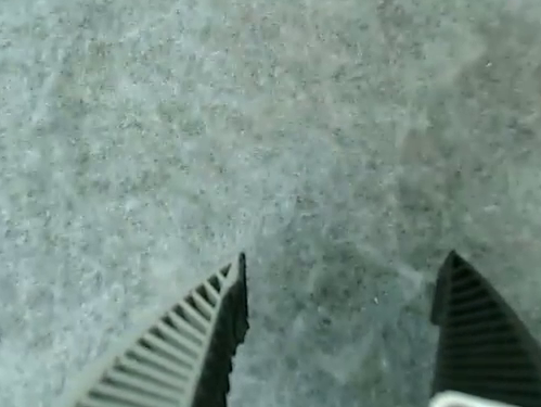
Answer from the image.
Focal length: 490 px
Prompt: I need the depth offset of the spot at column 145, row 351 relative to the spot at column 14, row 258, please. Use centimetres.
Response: -7.1

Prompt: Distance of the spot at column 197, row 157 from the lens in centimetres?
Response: 16.2

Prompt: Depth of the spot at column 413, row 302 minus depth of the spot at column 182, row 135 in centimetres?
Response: -2.2

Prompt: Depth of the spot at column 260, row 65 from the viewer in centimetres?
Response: 16.6

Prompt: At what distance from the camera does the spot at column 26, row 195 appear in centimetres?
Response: 16.8

